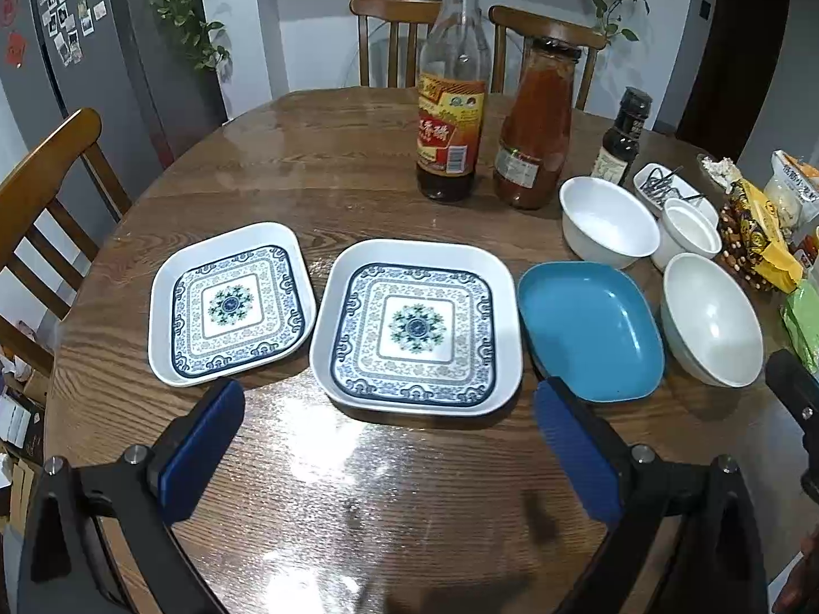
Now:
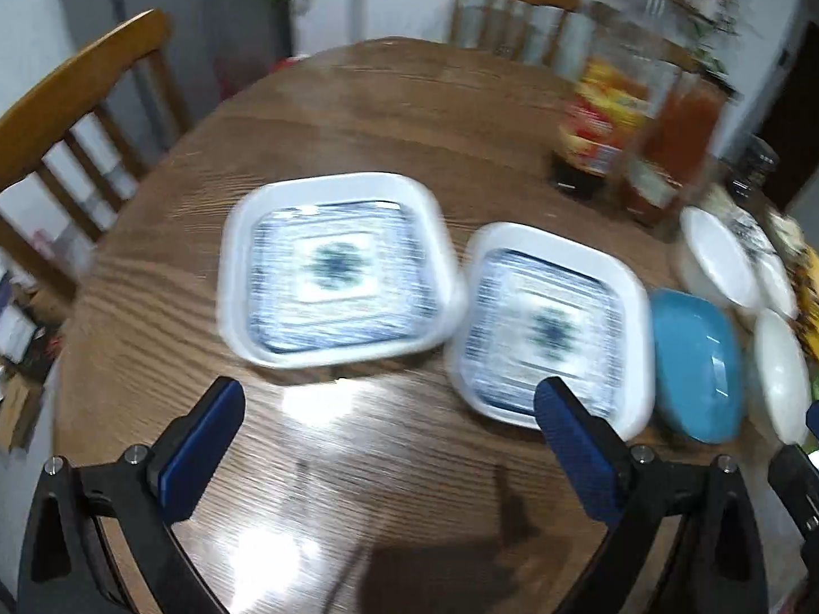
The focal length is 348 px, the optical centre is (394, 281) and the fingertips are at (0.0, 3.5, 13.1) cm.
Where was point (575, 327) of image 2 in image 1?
[442, 318]
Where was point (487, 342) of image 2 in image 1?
[354, 345]
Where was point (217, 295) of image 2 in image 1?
[148, 342]
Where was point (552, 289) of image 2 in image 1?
[419, 289]
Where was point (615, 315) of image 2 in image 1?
[483, 299]
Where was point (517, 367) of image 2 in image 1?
[383, 362]
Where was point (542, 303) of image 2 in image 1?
[408, 303]
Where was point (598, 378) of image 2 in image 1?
[470, 360]
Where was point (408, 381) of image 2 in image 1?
[285, 385]
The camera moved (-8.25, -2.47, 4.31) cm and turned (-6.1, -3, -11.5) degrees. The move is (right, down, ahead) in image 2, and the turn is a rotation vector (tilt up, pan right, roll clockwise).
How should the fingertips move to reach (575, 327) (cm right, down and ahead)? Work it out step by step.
Match in image 1: (442, 318)
Lens distortion: too large to triangulate
Estimated depth: about 21.6 cm
Right of the camera: about 12.5 cm
Down from the camera: about 3.2 cm
Offset = (right, down, depth) - fingertips = (12.5, 3.2, 21.6) - (0.0, 3.5, 13.1) = (12.5, -0.3, 8.5) cm
Would the fingertips close on that exact spot? no
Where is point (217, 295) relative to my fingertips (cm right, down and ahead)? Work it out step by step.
Match in image 1: (148, 342)
Lens distortion: too large to triangulate
Estimated depth: about 21.4 cm
Right of the camera: about -12.0 cm
Down from the camera: about 0.9 cm
Offset = (right, down, depth) - fingertips = (-12.0, 0.9, 21.4) - (0.0, 3.5, 13.1) = (-12.0, -2.6, 8.3) cm
Would the fingertips close on that exact spot? no
